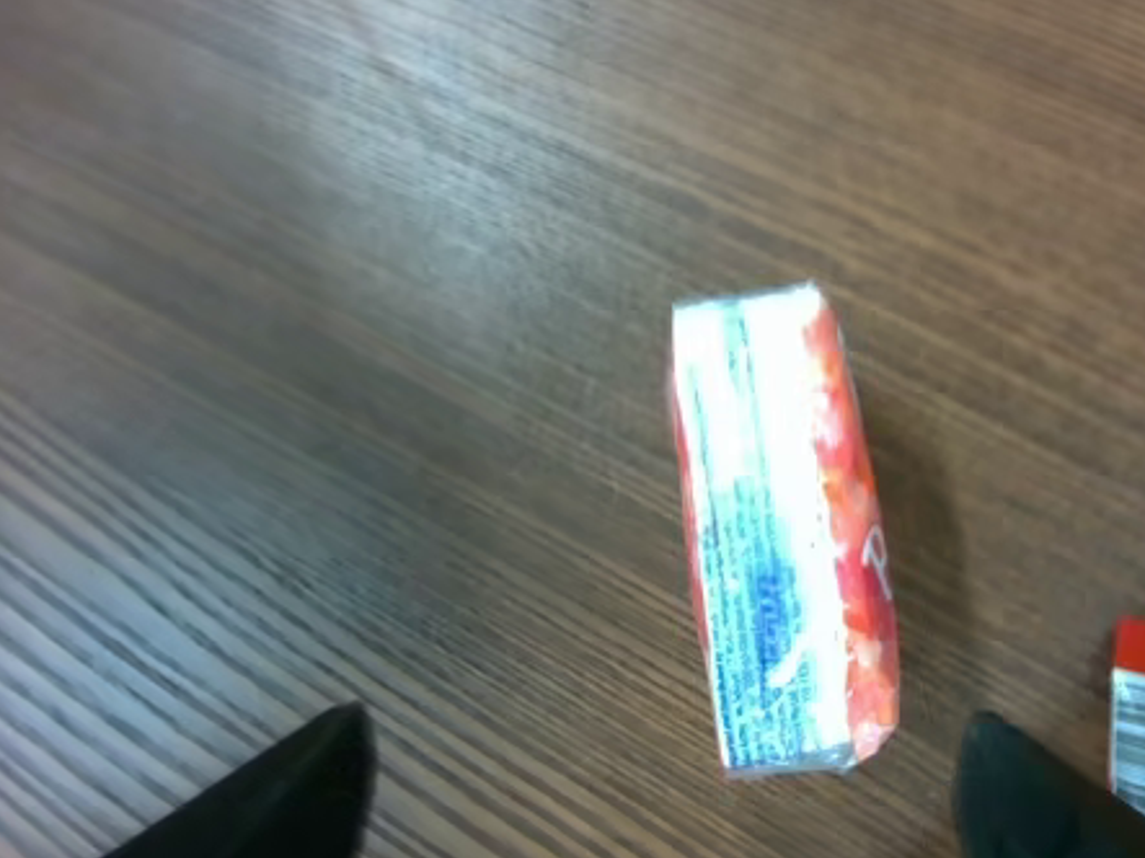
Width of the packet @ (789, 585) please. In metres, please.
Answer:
0.028 m
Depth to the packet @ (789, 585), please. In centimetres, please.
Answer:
12.3 cm
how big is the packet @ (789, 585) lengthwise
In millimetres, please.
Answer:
71 mm
